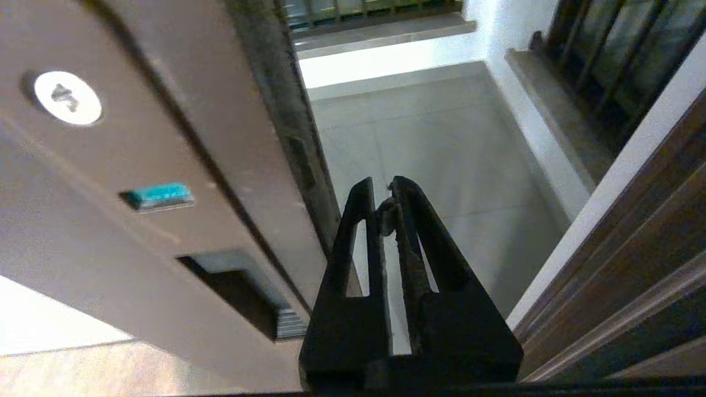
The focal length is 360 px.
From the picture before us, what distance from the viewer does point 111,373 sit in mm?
1134

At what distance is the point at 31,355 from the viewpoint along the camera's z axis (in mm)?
1185

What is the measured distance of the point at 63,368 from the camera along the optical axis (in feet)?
3.79

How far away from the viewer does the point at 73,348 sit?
1188 millimetres
